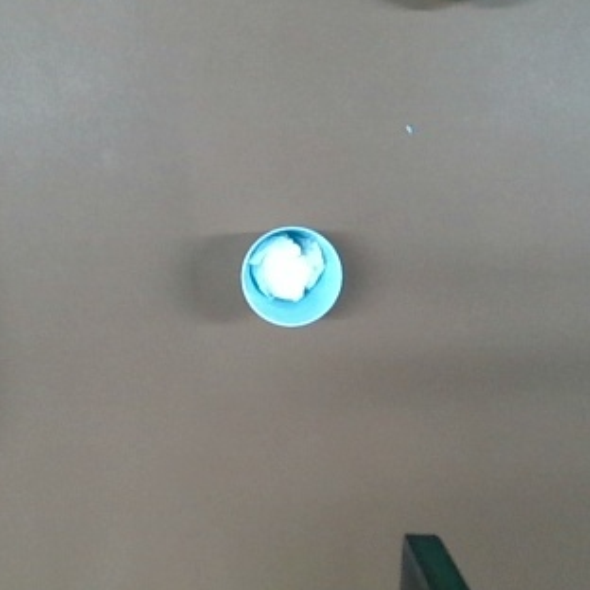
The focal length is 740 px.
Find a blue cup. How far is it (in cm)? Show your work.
Location: (284, 312)
Opposite edges: (241, 277), (341, 277)
Size in pixels = 341 − 241 = 100 px
Physical size ≈ 8.2 cm
Depth = focal length × physical size ÷ size in pixels = 740 × 8.2 ÷ 100 = 60.7 cm
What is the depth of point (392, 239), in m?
0.642
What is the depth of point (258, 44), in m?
0.611
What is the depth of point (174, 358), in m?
0.660
